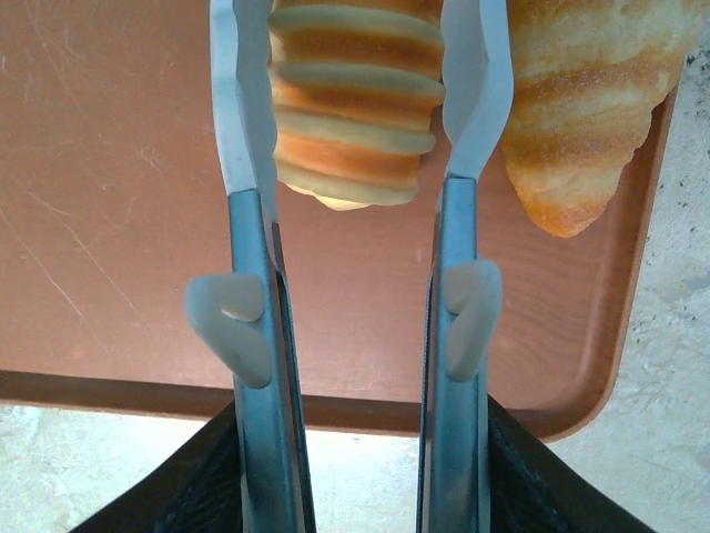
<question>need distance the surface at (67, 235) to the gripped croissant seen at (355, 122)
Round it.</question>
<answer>The 3D distance between the surface at (67, 235) and the gripped croissant seen at (355, 122) comes to 14 centimetres.</answer>
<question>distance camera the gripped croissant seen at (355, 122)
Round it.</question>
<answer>The range from the camera to the gripped croissant seen at (355, 122) is 14 centimetres.</answer>
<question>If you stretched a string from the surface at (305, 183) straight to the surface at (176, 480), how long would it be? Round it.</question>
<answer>As the crow flies, the surface at (305, 183) to the surface at (176, 480) is 10 centimetres.</answer>
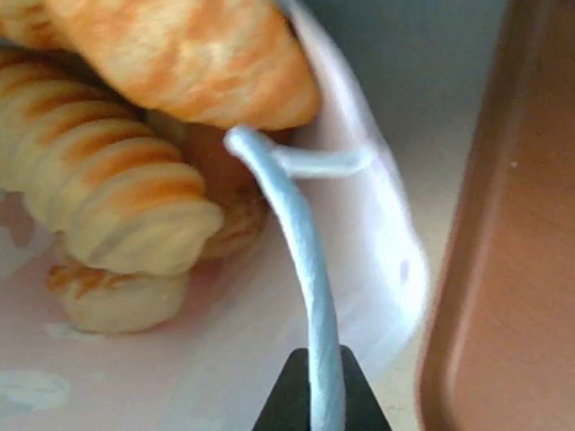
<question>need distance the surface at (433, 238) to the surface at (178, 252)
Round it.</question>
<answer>The 3D distance between the surface at (433, 238) and the surface at (178, 252) comes to 10 centimetres.</answer>
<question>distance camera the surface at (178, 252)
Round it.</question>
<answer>The range from the camera to the surface at (178, 252) is 21 centimetres.</answer>
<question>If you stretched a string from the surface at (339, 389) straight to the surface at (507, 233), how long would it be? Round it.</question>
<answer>As the crow flies, the surface at (339, 389) to the surface at (507, 233) is 14 centimetres.</answer>
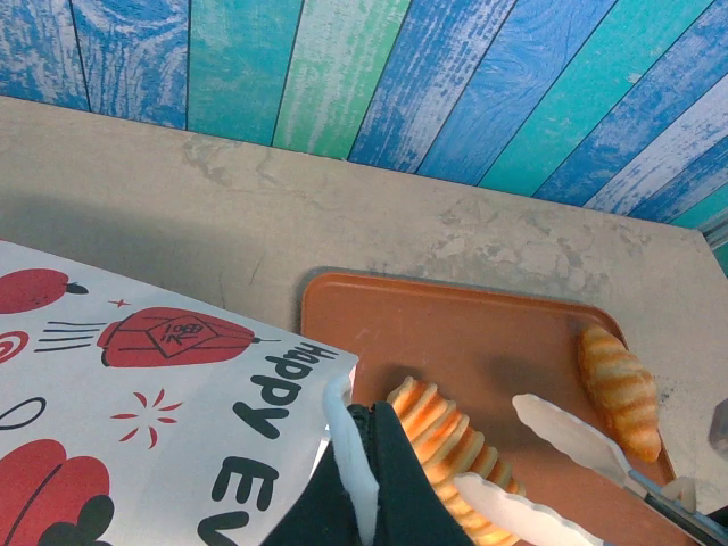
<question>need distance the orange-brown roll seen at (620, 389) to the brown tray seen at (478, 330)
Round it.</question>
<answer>The 3D distance between the orange-brown roll seen at (620, 389) and the brown tray seen at (478, 330) comes to 15 centimetres.</answer>
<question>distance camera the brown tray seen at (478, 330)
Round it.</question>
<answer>The range from the camera to the brown tray seen at (478, 330) is 46 centimetres.</answer>
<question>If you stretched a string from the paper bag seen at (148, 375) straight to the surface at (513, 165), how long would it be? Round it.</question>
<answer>As the crow flies, the paper bag seen at (148, 375) to the surface at (513, 165) is 55 centimetres.</answer>
